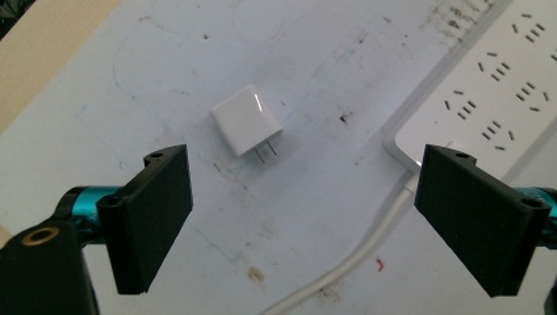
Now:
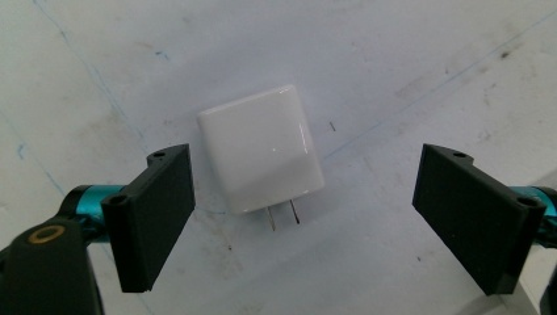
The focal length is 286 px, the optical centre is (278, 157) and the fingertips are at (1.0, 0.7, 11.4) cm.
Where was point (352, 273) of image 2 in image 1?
[320, 183]
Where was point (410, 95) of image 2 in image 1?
[319, 75]
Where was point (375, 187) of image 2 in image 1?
[316, 129]
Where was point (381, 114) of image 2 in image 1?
[307, 89]
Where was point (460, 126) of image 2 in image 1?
[352, 83]
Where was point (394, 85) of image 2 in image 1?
[308, 73]
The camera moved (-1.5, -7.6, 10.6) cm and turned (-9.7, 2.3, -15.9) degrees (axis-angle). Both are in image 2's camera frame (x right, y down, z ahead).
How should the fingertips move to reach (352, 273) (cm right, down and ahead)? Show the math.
In image 1: (320, 183)
Lens distortion: small
Corrected for the turn = (320, 183) rotated by (9.7, -2.3, 15.9) degrees = (306, 144)
Shift in y = 144 - 273 = -129 px
Pixels from centre = 144 - 157 = -13 px
Depth = (focal length * move down - pixels from centre * move ahead) / shift = (286 * (-7.6) - (-13) * 10.6) / (-129) = (-2173.6 - (-137.8)) / (-129) = -2035.8 / (-129) = 15.8 cm
Right of the camera = (x - centre x) * depth / focal length = (352 - 278) * 15.8 / 286 = 4.1 cm
Down from the camera = (y - centre y) * depth / focal length = (273 - 157) * 15.8 / 286 = 6.4 cm
Offset = (right, down, depth) - fingertips = (4.1, 6.4, 15.8) - (1.0, 0.7, 11.4) = (3.1, 5.7, 4.4) cm
Would the fingertips close on that exact spot? no
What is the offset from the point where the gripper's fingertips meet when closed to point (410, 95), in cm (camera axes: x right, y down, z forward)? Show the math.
In image 1: (319, 75)
Lens distortion: small
Corrected for the turn = (319, 75) rotated by (9.7, -2.3, 15.9) degrees = (339, 35)
Shift in x = 339 - 410 = -71 px
Pixels from centre = 339 - 278 = 61 px
Depth = (focal length * move right - pixels from centre * move ahead) / shift = (286 * (-1.5) - 61 * 10.6) / (-71) = (-429 - 646.6) / (-71) = -1075.6 / (-71) = 15.1 cm
Right of the camera = (x - centre x) * depth / focal length = (410 - 278) * 15.1 / 286 = 7.0 cm
Down from the camera = (y - centre y) * depth / focal length = (95 - 157) * 15.1 / 286 = -3.3 cm
Offset = (right, down, depth) - fingertips = (7.0, -3.3, 15.1) - (1.0, 0.7, 11.4) = (6.0, -4.0, 3.7) cm
Would the fingertips close on that exact spot? no
